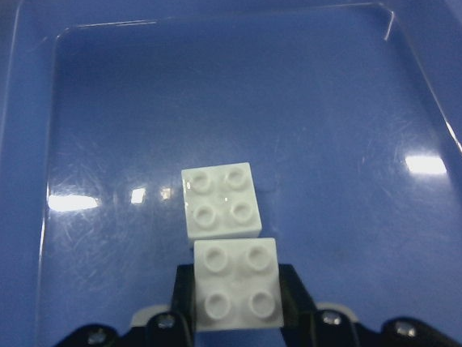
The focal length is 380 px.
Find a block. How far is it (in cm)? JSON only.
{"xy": [235, 270], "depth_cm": 14.4}
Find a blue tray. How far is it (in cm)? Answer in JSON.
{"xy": [131, 71], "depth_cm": 22.2}
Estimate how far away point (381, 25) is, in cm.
24.1
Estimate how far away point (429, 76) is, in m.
0.220
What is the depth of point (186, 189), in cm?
16.8
